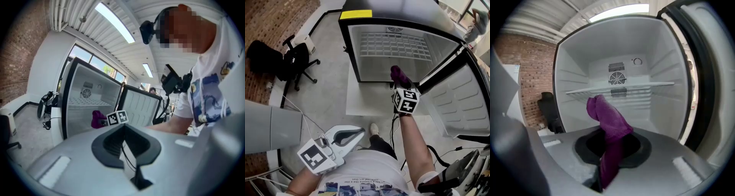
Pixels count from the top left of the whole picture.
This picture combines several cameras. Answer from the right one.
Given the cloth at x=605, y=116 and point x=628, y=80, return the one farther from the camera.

point x=628, y=80

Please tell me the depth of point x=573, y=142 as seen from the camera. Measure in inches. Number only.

2

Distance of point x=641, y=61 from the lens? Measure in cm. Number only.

26

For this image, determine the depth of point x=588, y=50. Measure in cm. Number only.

21

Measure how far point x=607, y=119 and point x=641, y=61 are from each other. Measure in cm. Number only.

33

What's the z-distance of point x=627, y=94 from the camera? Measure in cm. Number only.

30

